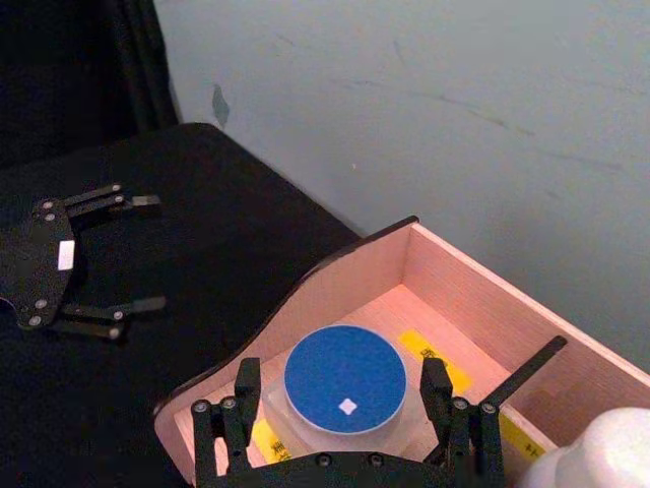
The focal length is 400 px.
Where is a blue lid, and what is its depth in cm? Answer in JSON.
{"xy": [345, 367], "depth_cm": 17.0}
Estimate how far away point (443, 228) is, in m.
0.368
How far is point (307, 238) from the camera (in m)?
0.470
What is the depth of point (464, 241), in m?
0.352
